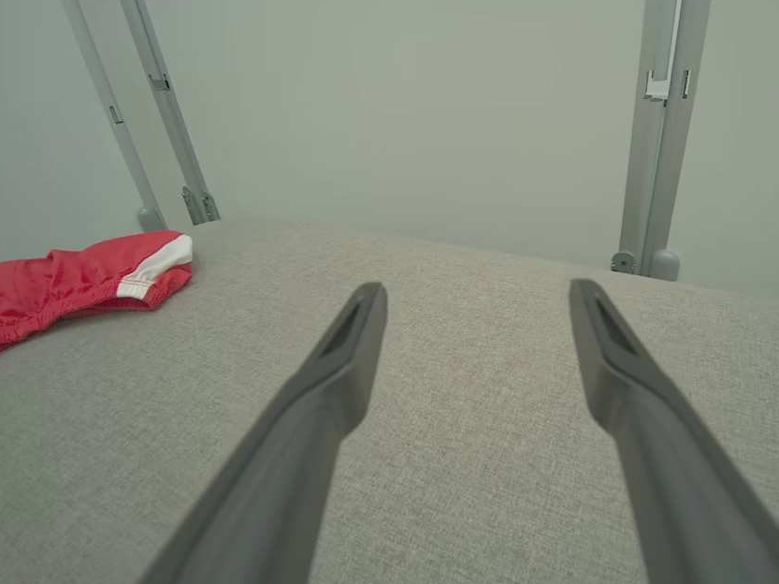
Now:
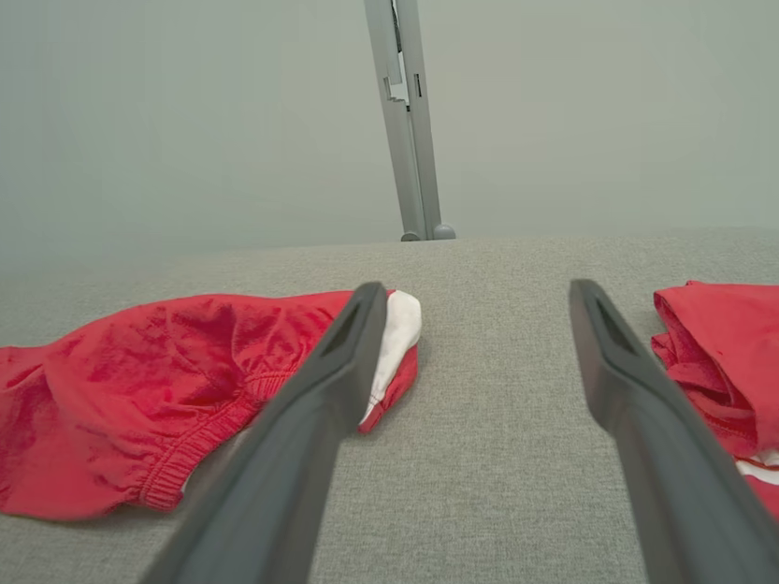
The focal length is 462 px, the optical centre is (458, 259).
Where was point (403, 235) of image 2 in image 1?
[616, 254]
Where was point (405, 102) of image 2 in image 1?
[663, 102]
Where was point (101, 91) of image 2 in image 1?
[349, 57]
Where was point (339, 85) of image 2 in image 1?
[589, 75]
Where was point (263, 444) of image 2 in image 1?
on the gripper
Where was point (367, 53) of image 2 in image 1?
[633, 42]
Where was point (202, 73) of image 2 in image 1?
[446, 48]
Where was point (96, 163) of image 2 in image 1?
[331, 126]
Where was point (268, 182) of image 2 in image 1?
[485, 169]
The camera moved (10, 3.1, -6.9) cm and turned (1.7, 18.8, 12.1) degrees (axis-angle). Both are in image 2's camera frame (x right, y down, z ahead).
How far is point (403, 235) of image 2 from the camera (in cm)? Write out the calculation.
Match in image 1: (616, 254)
Lens distortion: small
Without the rotation = (616, 254) rotated by (-1.7, -18.8, -12.1) degrees = (457, 252)
Shift in x = 457 - 403 = 54 px
Pixels from centre = 457 - 458 = -1 px
Depth = (focal length · move right - pixels from centre · move ahead) / shift = (462 · 10 - (-1) · (-6.9)) / 54 = (4620 - 6.9) / 54 = 4613.1 / 54 = 85.4 cm
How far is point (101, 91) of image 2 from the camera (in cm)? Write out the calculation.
Match in image 1: (349, 57)
Lens distortion: too large to triangulate
Depth ≈ 74.5 cm
